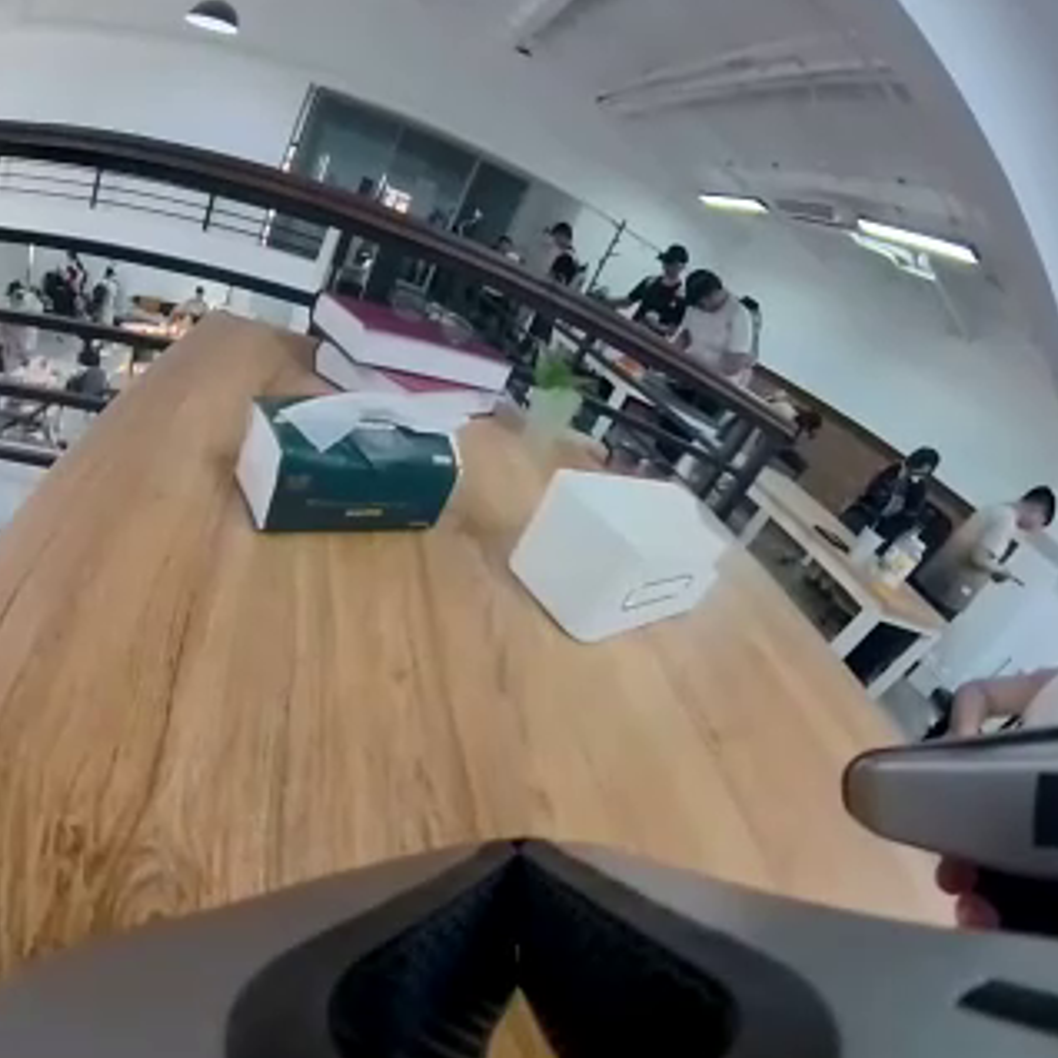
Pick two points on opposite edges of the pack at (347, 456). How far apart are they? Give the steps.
Physical size ≈ 10.4 cm
Endpoints: (347, 394), (347, 530)
Size in the image = 530 - 394 = 136 px
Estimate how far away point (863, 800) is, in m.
0.110
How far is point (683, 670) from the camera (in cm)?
47.6
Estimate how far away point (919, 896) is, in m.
0.369
